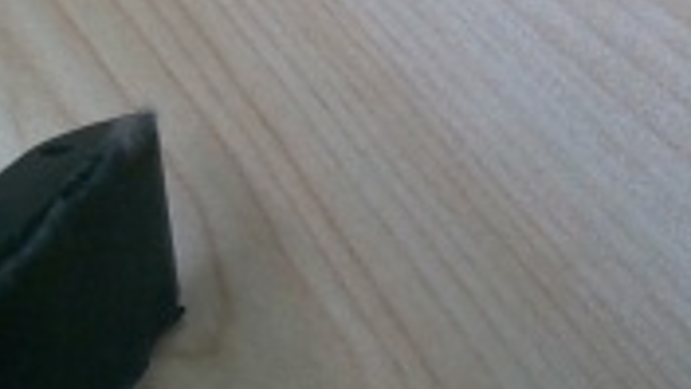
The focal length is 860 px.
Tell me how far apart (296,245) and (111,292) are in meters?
0.029

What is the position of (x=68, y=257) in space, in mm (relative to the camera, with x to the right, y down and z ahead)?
(-21, 5, 73)

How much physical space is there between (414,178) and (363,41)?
21 mm

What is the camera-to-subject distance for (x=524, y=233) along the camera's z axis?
0.330ft

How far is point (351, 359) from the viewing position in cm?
9.9

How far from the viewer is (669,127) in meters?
0.102

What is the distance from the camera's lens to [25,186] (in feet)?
0.248

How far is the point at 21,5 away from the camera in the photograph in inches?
4.83

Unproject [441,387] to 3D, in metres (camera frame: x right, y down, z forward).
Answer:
(0.011, 0.021, 0.096)

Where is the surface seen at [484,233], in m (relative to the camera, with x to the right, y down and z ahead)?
(0.017, 0.005, 0.102)

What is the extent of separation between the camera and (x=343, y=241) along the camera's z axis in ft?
0.341

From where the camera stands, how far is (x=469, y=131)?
10.6 centimetres

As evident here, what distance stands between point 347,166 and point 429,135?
11mm

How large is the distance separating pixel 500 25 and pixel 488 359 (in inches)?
1.70

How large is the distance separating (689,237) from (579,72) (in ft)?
0.082

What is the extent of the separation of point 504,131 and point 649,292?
0.086ft

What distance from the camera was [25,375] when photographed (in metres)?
0.069

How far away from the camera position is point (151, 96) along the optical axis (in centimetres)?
11.5
